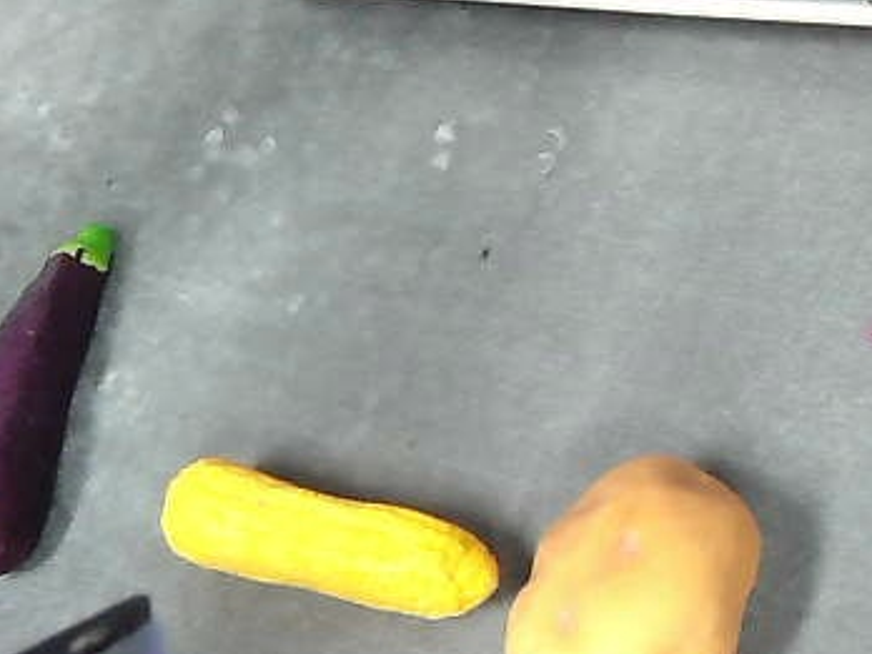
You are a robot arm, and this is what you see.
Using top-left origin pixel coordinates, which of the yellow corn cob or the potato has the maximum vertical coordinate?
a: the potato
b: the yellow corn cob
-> a
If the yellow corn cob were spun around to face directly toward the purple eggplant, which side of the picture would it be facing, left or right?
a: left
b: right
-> a
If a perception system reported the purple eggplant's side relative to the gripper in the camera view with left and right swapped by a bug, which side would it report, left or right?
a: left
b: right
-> b
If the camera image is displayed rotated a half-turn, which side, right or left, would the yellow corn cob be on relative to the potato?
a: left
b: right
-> b
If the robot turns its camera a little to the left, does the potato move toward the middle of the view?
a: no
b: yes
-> a
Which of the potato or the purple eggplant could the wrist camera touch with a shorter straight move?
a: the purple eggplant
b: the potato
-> b
